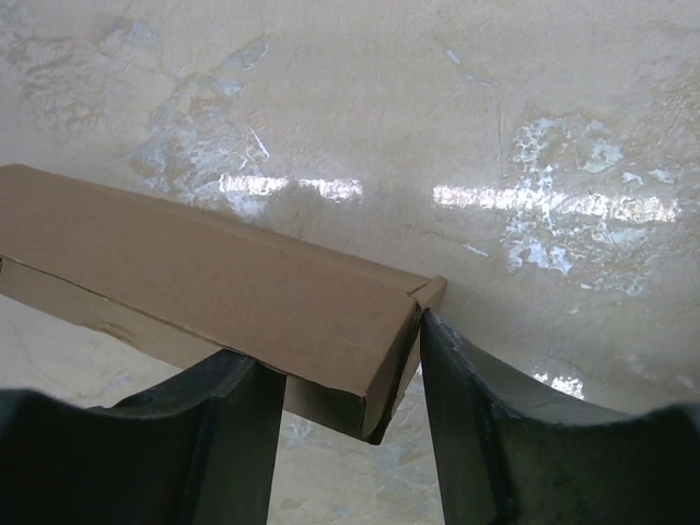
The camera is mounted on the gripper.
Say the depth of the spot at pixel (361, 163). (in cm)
23.2cm

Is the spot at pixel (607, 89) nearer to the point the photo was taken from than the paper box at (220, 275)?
nope

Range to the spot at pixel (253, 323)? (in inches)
4.7in

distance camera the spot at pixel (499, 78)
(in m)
0.211m

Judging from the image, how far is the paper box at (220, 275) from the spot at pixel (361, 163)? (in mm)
122mm

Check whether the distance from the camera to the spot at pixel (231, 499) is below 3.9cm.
nope

